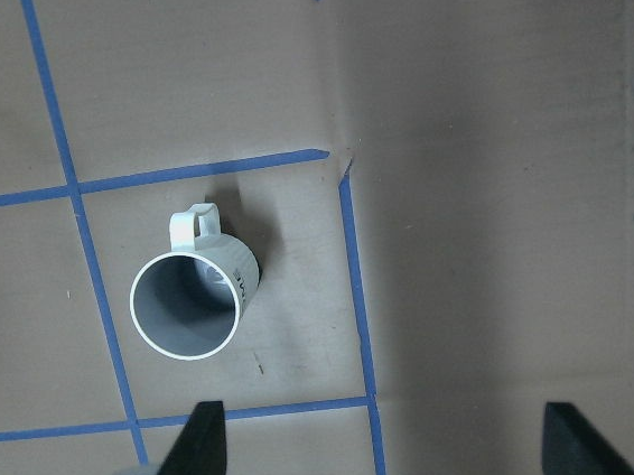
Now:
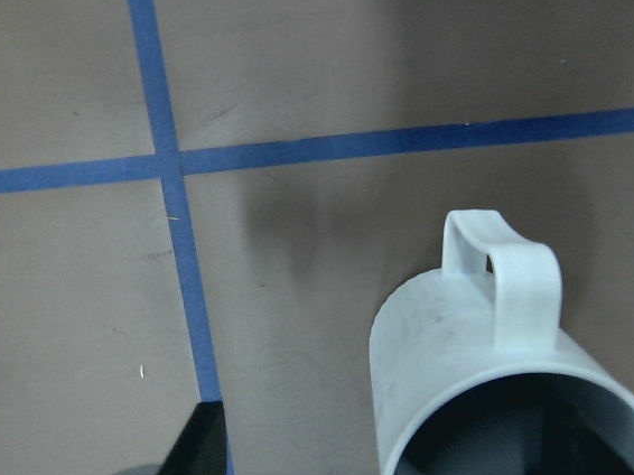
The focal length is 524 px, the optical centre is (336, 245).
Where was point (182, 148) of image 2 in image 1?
[79, 181]
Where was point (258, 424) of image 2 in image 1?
[130, 322]
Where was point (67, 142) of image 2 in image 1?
[27, 181]
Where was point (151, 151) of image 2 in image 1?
[65, 183]
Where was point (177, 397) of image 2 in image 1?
[87, 308]
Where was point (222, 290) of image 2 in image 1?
[104, 250]
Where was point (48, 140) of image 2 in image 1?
[18, 180]
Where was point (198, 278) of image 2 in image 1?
[92, 244]
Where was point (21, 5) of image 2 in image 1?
[4, 121]
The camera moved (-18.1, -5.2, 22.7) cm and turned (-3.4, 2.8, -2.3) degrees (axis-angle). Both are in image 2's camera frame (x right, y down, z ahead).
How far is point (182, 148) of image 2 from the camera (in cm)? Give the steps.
Match in image 1: (79, 181)
Lens distortion: small
Without the rotation = (79, 181) rotated by (3.4, -2.8, 2.3) degrees = (47, 136)
Disparity in x = 47 - 182 = -135 px
Pixels from centre = 47 - 336 = -289 px
Depth = (focal length * move right - pixels from centre * move ahead) / disparity = (524 * (-18.1) - (-289) * 22.7) / (-135) = (-9484.4 - (-6560.3)) / (-135) = -2924.1 / (-135) = 21.7 cm
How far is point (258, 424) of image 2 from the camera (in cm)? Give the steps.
Match in image 1: (130, 322)
Lens distortion: small
Without the rotation = (130, 322) rotated by (3.4, -2.8, 2.3) degrees = (99, 283)
Disparity in x = 99 - 258 = -159 px
Pixels from centre = 99 - 336 = -237 px
Depth = (focal length * move right - pixels from centre * move ahead) / disparity = (524 * (-18.1) - (-237) * 22.7) / (-159) = (-9484.4 - (-5379.9)) / (-159) = -4104.5 / (-159) = 25.8 cm
